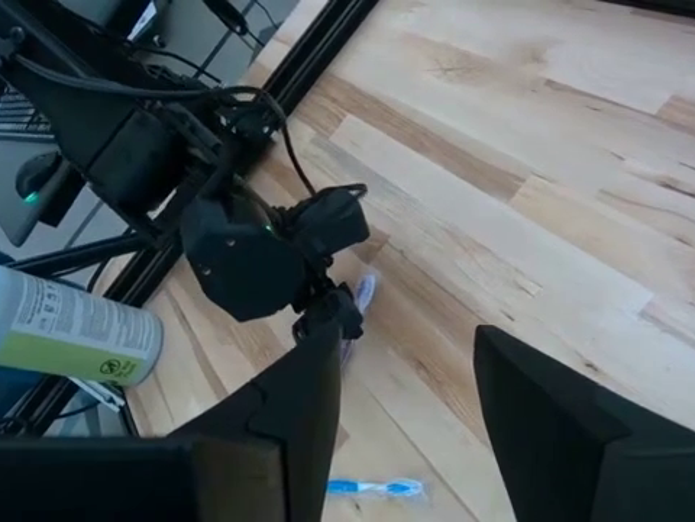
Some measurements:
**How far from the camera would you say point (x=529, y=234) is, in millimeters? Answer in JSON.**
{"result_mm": 420}

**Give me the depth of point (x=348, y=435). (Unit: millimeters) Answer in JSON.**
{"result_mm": 448}

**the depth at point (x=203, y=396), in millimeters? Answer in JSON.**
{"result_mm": 576}

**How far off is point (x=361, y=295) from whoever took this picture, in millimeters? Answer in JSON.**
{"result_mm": 496}

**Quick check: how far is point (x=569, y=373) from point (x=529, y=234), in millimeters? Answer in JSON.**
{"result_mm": 367}

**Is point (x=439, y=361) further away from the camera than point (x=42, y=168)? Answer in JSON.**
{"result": false}

